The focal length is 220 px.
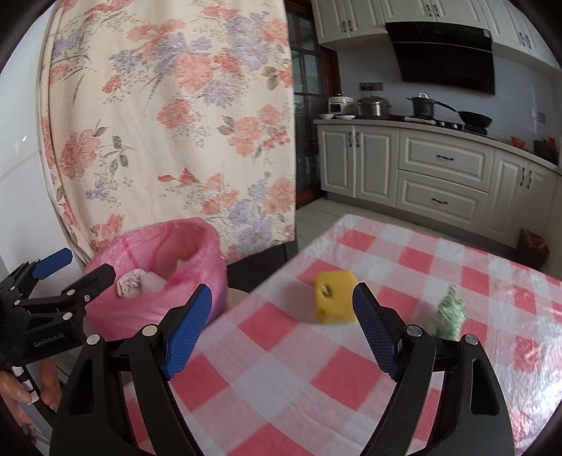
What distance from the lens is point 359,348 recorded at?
19.8 centimetres

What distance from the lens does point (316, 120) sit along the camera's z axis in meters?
1.741

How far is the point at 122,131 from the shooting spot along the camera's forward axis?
0.324 metres

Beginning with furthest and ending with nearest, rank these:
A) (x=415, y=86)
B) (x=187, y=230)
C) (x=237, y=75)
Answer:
(x=415, y=86) > (x=237, y=75) > (x=187, y=230)

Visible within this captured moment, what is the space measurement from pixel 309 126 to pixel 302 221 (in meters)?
0.999

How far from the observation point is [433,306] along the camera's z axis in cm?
22.0

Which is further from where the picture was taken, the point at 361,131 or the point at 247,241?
the point at 361,131

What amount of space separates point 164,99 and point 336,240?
1.545 feet

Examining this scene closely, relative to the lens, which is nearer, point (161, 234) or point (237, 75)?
point (161, 234)

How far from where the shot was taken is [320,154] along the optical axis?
1.912m

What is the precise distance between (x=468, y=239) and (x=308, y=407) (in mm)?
1708

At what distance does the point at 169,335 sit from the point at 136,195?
1.453 ft

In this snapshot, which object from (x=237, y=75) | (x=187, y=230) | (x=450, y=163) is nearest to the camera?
(x=187, y=230)

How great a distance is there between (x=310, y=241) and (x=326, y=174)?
2.551 feet

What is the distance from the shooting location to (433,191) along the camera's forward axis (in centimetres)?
128.8

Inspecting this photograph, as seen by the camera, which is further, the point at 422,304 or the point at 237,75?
the point at 237,75

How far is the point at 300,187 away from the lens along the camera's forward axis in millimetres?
2173

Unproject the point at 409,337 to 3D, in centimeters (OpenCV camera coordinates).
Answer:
(4.8, 4.0, 6.5)

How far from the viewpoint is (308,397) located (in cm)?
16.0

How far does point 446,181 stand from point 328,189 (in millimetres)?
1118

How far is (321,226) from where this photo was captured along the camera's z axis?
5.589 ft

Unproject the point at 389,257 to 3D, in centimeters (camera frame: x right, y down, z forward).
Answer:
(17.2, 4.2, 32.0)

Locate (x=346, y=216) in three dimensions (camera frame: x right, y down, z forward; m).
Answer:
(0.139, -0.034, 0.461)
